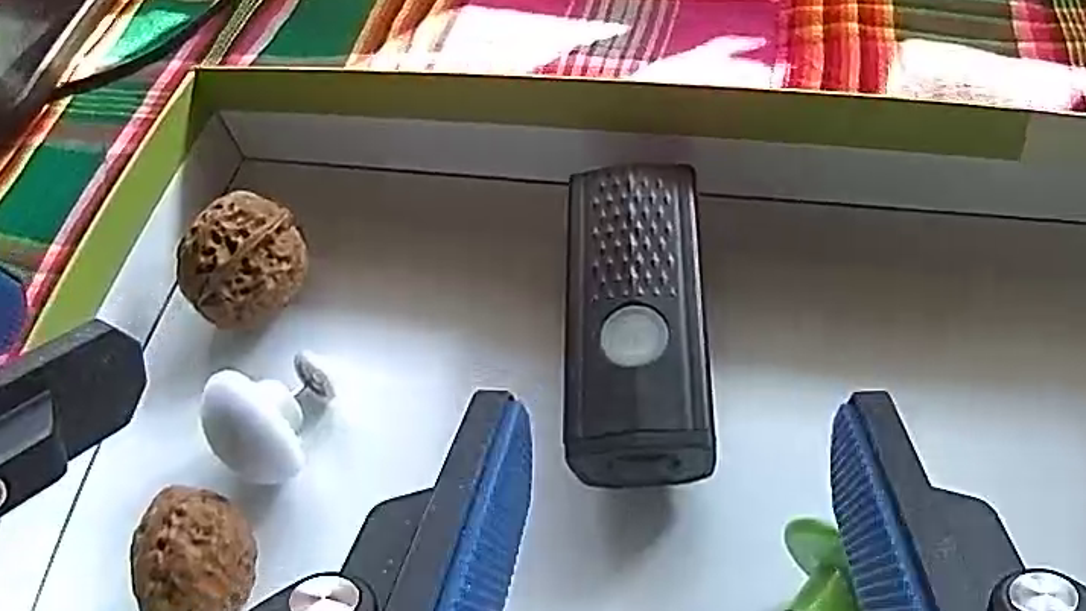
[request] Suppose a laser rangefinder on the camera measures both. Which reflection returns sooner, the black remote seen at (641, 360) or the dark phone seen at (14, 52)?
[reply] the black remote
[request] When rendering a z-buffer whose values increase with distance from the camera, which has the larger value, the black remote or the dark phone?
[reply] the dark phone
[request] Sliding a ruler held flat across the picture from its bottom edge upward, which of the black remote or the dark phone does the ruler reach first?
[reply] the black remote
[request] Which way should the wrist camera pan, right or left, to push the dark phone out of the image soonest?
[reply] right
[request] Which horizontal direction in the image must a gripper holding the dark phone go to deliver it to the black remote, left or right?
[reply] right
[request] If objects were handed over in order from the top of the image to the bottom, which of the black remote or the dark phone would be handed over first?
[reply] the dark phone
